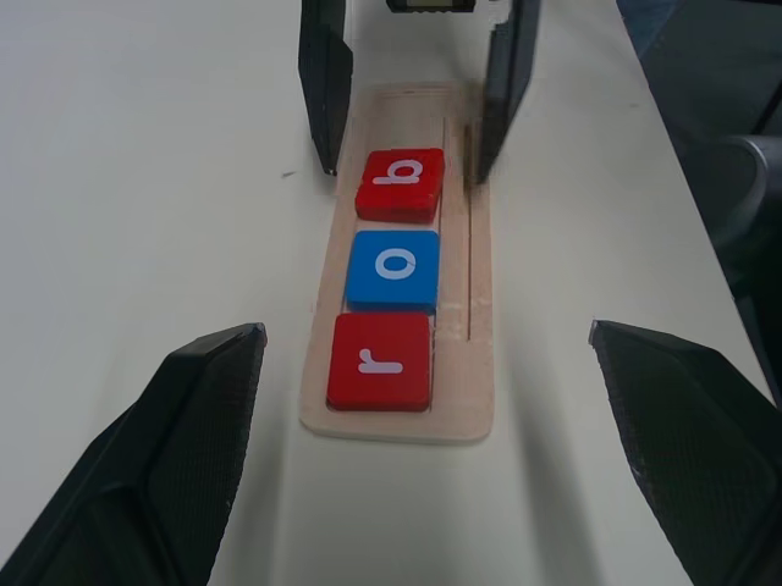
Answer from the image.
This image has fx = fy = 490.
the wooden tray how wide 0.055 metres
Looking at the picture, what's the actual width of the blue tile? 0.028 metres
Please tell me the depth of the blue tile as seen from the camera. 0.152 metres
